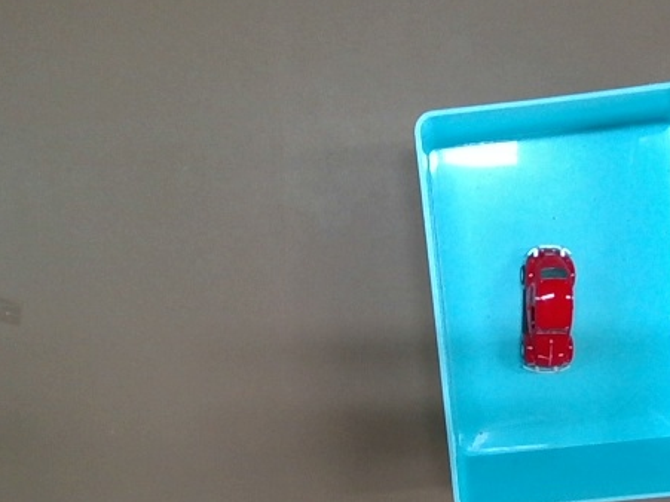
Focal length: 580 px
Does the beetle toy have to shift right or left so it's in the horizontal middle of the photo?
left
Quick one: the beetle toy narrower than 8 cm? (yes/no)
yes
